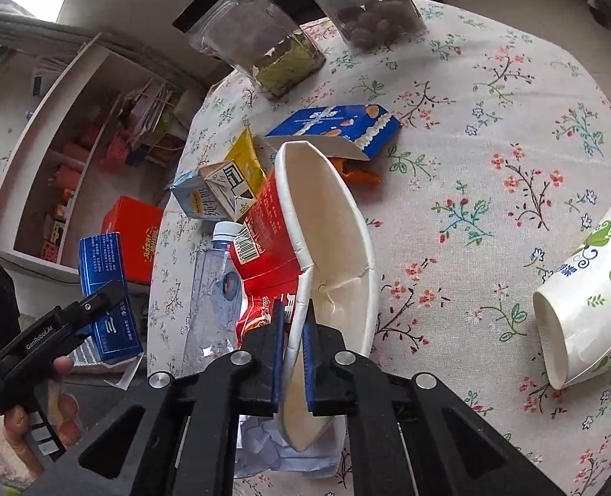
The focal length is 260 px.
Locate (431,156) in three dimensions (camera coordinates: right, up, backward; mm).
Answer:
(87, 63, -158)

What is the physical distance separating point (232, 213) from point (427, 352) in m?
0.19

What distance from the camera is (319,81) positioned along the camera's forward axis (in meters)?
0.24

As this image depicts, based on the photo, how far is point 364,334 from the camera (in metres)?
0.12

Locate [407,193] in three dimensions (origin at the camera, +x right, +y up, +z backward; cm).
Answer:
(6.9, 3.6, -16.4)

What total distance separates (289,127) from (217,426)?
212 mm

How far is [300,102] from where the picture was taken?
0.25m

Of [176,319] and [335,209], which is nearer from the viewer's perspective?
[335,209]

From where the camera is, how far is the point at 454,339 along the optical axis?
125 mm

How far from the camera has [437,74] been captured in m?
0.16

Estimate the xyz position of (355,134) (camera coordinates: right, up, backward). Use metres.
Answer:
(0.033, 0.074, -0.157)

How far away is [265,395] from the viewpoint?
0.07 meters

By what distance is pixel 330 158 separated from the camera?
0.18 m

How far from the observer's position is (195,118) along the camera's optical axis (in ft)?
1.44

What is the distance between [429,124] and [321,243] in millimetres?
124

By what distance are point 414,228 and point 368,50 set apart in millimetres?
205

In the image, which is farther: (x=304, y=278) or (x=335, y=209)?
(x=335, y=209)

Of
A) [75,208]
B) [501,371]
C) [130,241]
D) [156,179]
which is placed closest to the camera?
[501,371]

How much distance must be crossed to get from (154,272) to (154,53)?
1.20m

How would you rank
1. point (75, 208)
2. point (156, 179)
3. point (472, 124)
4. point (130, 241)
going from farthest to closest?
point (156, 179) > point (75, 208) > point (130, 241) > point (472, 124)

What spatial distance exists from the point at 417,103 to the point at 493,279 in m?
0.14

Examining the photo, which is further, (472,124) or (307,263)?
(472,124)

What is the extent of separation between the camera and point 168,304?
320 mm
